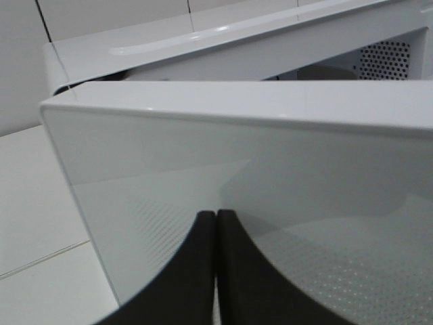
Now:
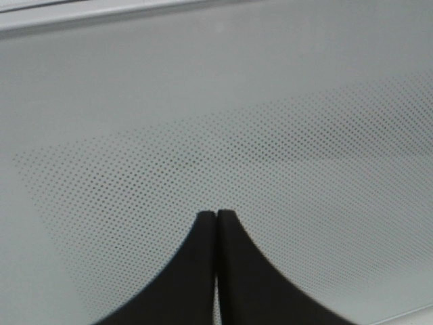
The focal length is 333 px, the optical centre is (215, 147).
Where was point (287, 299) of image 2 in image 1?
on the gripper
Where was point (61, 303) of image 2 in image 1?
hidden
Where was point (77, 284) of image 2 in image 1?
hidden
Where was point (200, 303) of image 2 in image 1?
on the gripper
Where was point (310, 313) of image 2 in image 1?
on the gripper
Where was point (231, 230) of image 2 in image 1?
on the gripper
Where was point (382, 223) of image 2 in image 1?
out of view
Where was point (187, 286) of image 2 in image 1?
on the gripper
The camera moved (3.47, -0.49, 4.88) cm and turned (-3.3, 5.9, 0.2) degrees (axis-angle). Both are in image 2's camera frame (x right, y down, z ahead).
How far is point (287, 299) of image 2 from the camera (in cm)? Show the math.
In image 1: it moves with the camera, so can't triangulate
Depth by eye ≈ 6.7 cm
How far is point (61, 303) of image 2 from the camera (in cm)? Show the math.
In image 1: hidden, so can't triangulate
Depth by eye ≈ 34.8 cm
